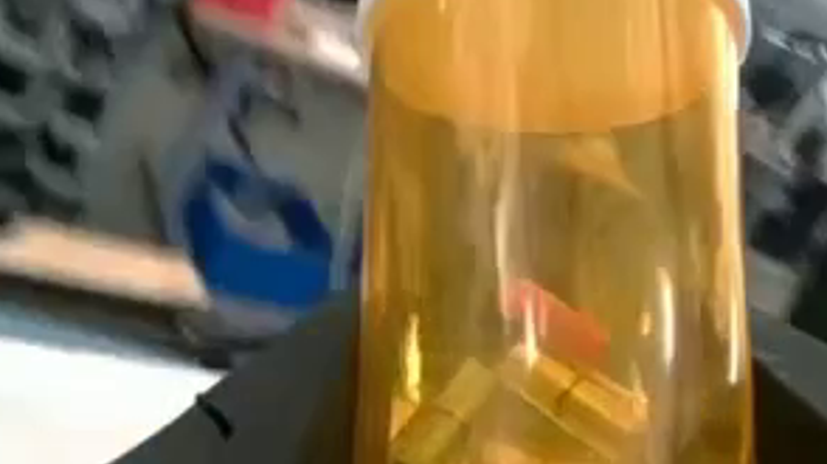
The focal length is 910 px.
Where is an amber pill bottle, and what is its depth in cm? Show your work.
Location: (549, 262)
Opposite edges: (363, 255), (743, 264)
Apparent size = sqrt((743 - 363)^2 + (264 - 255)^2) = 380 px
Actual size: about 3.6 cm
Depth = focal length * actual size / apparent size = 910 * 3.6 / 380 = 8.6 cm
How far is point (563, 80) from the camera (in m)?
0.085
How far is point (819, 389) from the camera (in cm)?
7.4
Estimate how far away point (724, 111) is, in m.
0.089
